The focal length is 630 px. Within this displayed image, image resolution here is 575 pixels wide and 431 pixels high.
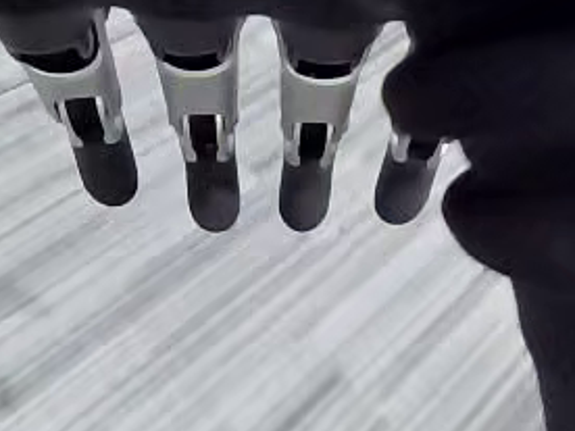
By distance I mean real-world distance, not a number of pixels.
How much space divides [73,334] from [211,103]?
18.58 inches

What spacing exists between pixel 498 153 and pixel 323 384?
0.599 m

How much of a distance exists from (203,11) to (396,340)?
2.077ft

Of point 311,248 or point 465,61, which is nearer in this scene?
point 465,61

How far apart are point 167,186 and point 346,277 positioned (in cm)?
21.5

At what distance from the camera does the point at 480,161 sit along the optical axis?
62 mm

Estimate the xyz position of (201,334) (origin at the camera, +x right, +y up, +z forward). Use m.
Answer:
(-0.084, -0.117, 0.614)

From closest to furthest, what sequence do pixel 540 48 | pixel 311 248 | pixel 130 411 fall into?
pixel 540 48
pixel 130 411
pixel 311 248

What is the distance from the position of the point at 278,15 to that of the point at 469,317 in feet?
2.262

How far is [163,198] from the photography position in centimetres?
67.1

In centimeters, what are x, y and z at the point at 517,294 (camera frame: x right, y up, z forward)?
(2.7, -0.9, 7.0)

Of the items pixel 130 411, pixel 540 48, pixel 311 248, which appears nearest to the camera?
pixel 540 48

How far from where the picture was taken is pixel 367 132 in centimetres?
80.8

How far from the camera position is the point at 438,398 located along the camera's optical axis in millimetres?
664

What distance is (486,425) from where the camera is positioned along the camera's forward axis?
0.669m

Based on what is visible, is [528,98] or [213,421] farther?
[213,421]

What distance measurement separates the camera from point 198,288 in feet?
2.088

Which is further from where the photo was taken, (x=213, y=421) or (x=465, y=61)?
(x=213, y=421)

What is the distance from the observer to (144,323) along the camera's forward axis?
0.602 metres

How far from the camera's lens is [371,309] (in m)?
0.690

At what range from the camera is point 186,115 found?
6.54 inches

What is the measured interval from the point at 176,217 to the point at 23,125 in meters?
0.166

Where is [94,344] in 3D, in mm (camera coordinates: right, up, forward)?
(-175, -119, 578)
